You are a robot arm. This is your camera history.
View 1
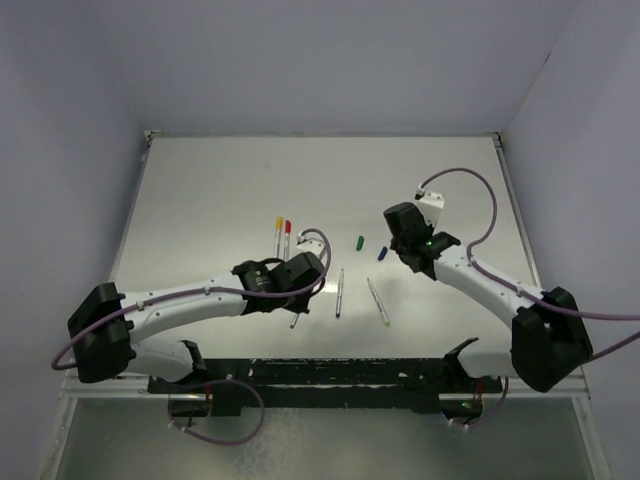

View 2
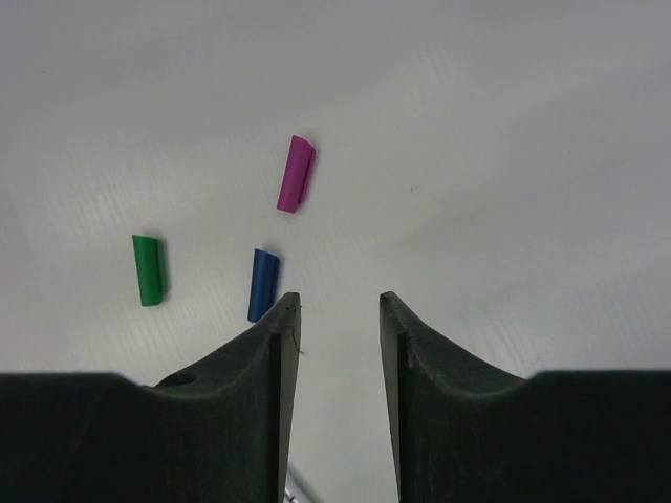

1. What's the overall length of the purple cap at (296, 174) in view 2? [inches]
1.6
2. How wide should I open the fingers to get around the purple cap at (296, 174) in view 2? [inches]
0.6
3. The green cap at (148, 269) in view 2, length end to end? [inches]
1.6
